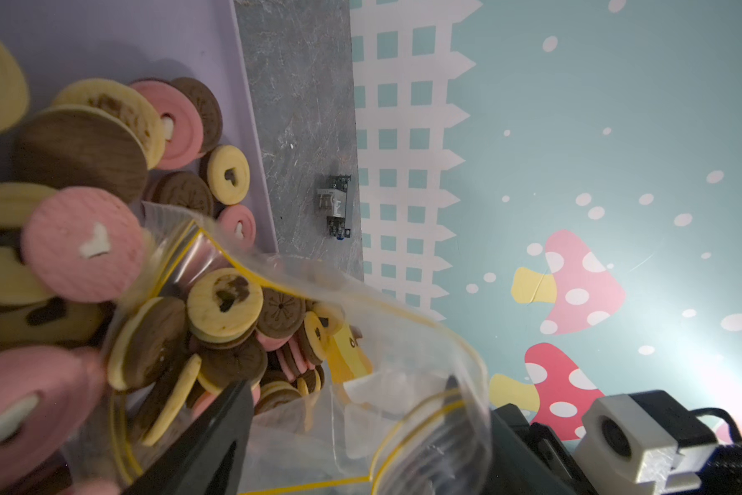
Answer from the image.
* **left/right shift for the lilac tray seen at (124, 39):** 85 millimetres left.
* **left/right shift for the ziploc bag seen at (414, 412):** 21 millimetres right.
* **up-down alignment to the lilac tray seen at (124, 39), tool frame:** 103 millimetres up.
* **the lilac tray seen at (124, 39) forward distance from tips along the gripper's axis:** 66 millimetres.
